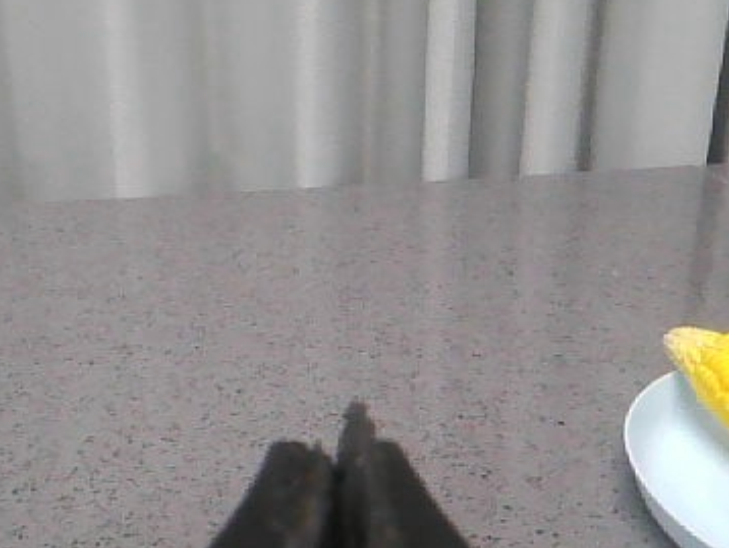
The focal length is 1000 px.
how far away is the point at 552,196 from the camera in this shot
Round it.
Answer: About 75 cm
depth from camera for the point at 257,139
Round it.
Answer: About 77 cm
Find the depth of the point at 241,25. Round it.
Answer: About 74 cm
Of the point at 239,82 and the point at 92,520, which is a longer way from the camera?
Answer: The point at 239,82
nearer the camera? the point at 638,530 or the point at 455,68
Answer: The point at 638,530
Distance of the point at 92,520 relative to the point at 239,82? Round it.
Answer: About 44 cm
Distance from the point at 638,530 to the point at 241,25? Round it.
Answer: About 50 cm
